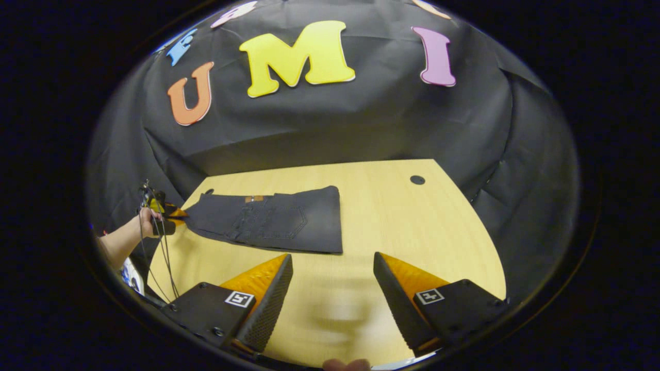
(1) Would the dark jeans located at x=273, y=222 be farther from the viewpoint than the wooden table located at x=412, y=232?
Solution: Yes.
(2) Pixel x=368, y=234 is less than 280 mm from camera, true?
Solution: No.
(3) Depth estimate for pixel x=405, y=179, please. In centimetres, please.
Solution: Close to 48.9 cm.
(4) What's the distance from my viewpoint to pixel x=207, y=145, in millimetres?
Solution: The camera is 574 mm from pixel x=207, y=145.
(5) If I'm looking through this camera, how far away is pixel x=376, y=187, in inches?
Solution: Maybe 18.6 in.
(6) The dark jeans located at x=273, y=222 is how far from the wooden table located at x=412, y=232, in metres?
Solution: roughly 0.341 m
